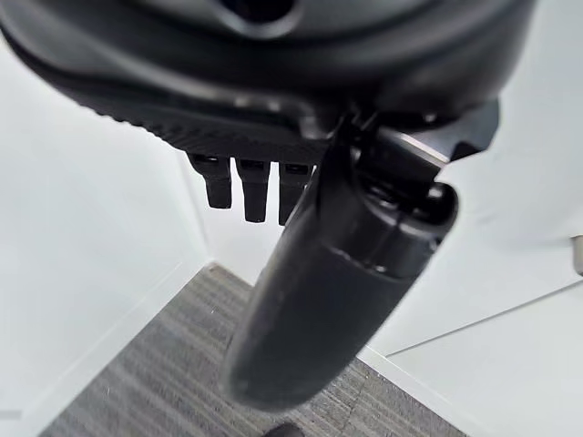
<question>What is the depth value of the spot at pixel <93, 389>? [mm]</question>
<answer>524 millimeters</answer>
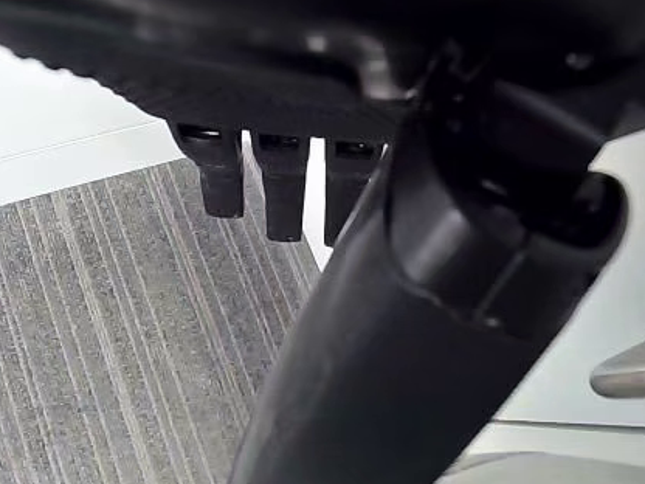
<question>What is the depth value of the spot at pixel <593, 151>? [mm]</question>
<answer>52 millimeters</answer>
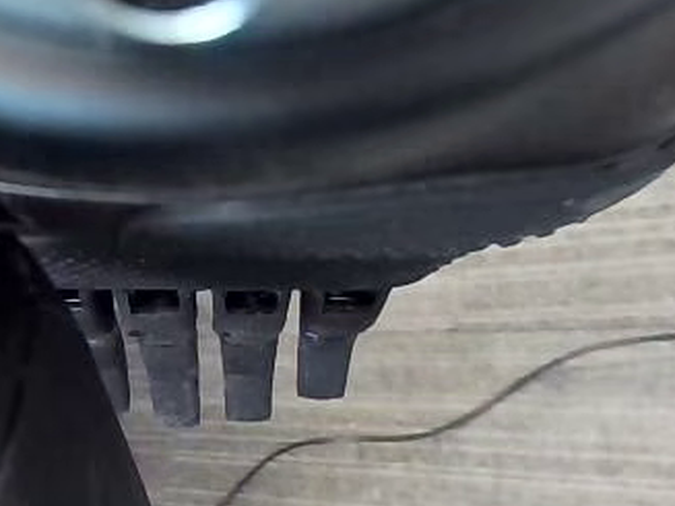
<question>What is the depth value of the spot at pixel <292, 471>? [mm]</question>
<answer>571 millimeters</answer>
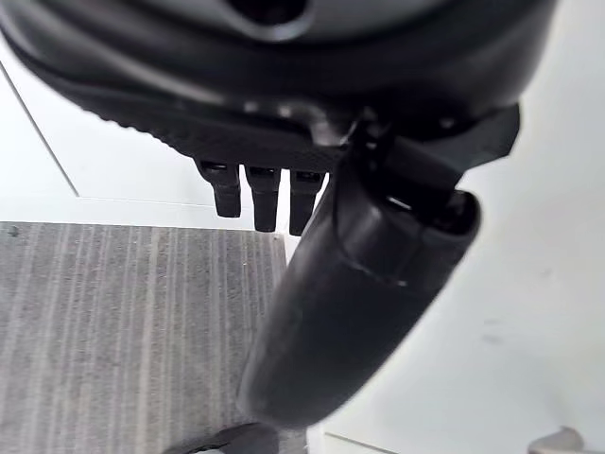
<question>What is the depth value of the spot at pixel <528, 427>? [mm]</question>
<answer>150 millimeters</answer>
